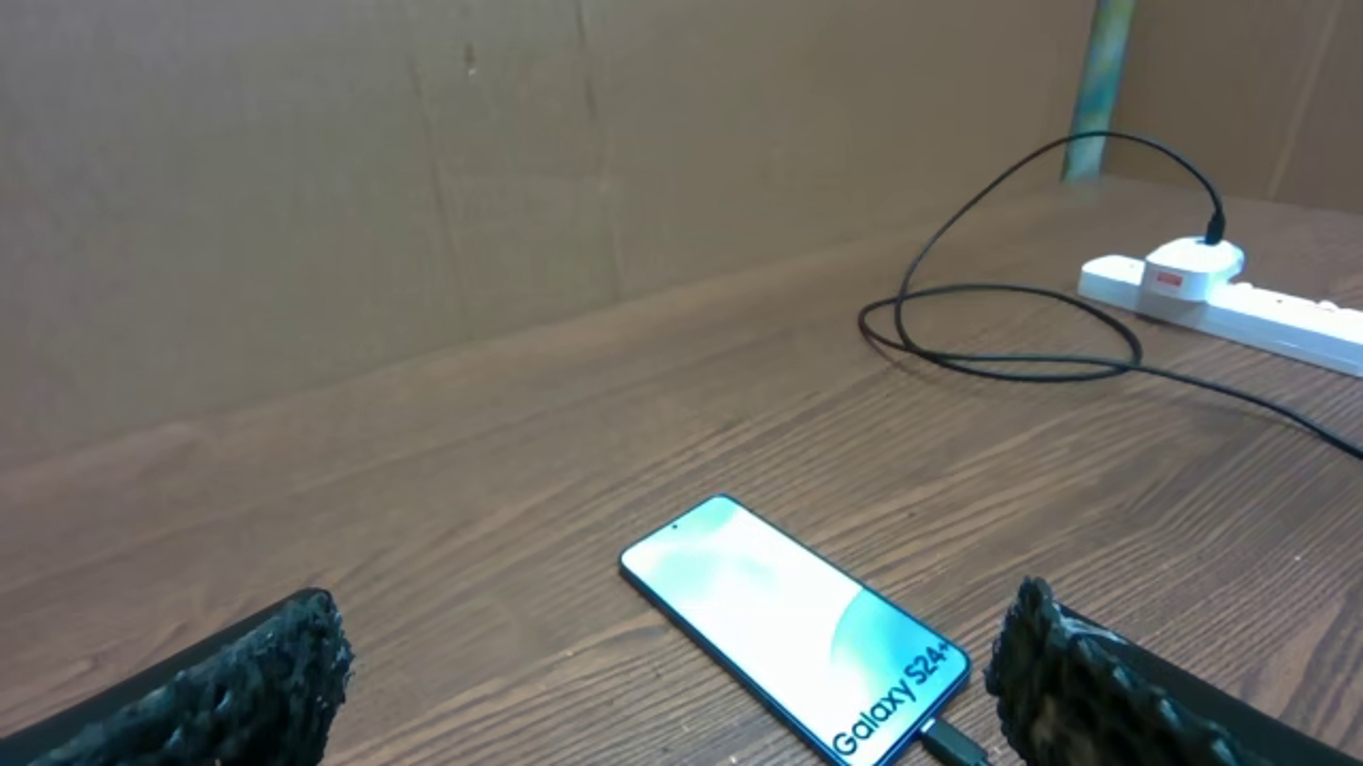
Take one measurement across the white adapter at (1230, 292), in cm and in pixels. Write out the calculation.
Real span ~ 6.5 cm
Endpoints: (1218, 334), (1242, 252)
Apparent span = sqrt((1242 - 1218)**2 + (334 - 252)**2) = 85 px
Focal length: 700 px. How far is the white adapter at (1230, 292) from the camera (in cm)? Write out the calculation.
Distance = focal length * real span / apparent span = 700 * 6.5 / 85 = 53.5 cm
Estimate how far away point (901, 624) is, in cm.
29.7
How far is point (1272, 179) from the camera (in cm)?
79.1
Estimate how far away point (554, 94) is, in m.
0.583
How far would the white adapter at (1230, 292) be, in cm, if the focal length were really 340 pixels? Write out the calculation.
Distance = focal length * real span / apparent span = 340 * 6.5 / 85 = 26.0 cm
